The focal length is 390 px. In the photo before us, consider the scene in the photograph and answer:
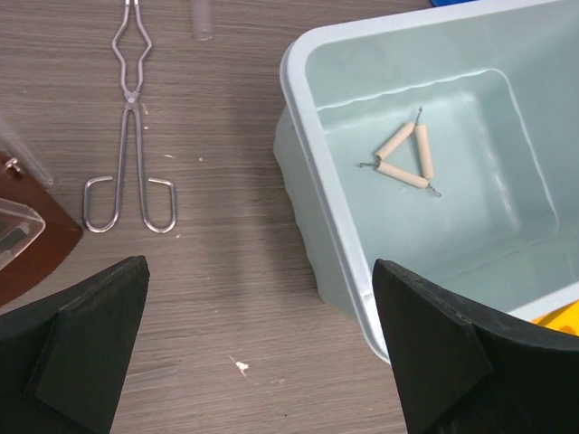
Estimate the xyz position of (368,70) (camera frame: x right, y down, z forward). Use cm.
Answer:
(6.0, -11.2, 30.2)

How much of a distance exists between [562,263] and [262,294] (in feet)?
0.791

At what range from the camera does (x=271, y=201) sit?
0.367 meters

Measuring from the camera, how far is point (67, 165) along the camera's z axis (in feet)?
1.053

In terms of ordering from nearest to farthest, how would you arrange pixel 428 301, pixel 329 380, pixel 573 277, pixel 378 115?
pixel 428 301 → pixel 573 277 → pixel 329 380 → pixel 378 115

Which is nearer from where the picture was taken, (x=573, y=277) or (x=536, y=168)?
(x=573, y=277)

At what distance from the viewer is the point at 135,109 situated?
0.340 m

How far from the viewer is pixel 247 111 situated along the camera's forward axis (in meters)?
0.372

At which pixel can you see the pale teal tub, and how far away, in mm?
(295, 118), 233 mm

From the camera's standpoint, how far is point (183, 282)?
0.335m

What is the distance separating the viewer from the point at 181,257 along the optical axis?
0.337 metres

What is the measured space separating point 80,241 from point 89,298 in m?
0.251

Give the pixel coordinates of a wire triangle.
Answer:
(404,157)

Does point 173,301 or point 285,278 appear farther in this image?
point 285,278

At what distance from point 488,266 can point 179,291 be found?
28.0 centimetres

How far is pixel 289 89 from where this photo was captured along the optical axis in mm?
228

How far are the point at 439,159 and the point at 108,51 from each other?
342 millimetres

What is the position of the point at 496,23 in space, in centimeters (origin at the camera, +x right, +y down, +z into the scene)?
(15.3, -14.4, 29.6)

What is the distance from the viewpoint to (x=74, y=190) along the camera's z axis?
320mm
